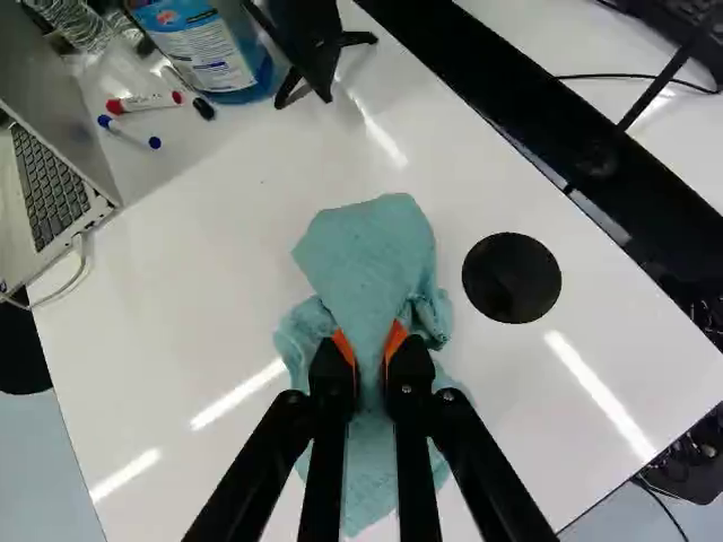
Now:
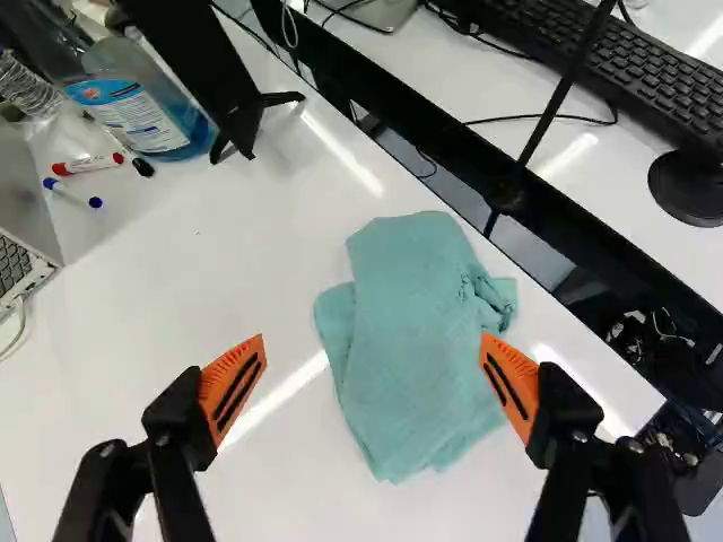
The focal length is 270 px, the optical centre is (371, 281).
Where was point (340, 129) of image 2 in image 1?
[416, 77]
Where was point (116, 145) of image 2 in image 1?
[175, 83]
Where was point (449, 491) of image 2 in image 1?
[520, 452]
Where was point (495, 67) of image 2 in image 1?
[592, 19]
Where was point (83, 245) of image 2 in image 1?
[141, 187]
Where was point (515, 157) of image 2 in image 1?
[614, 120]
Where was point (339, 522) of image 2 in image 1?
hidden
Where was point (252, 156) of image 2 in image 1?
[329, 98]
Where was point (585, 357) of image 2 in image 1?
[672, 333]
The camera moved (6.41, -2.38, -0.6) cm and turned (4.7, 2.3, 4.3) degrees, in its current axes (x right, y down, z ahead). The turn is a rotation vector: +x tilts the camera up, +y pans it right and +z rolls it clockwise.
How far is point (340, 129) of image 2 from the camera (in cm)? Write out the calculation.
In image 1: (416, 77)
Lens distortion: small
With the camera's turn undone = (416, 77) rotated by (-4.7, -2.3, -4.3) degrees = (389, 108)
Parallax in x = 389 - 340 = 49 px
Pixels from centre = 389 - 371 = 18 px
Depth = (focal length * move right - pixels from centre * move ahead) / parallax = (270 * 6.41 - 18 * (-0.6)) / 49 = (1730.7 - (-10.8)) / 49 = 1741.5 / 49 = 35.5 cm
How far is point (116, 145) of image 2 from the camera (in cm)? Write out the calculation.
In image 1: (175, 83)
Lens distortion: small
With the camera's turn undone = (175, 83) rotated by (-4.7, -2.3, -4.3) degrees = (156, 125)
Parallax in x = 156 - 116 = 40 px
Pixels from centre = 156 - 371 = -215 px
Depth = (focal length * move right - pixels from centre * move ahead) / parallax = (270 * 6.41 - (-215) * (-0.6)) / 40 = (1730.7 - 129) / 40 = 1601.7 / 40 = 40.0 cm
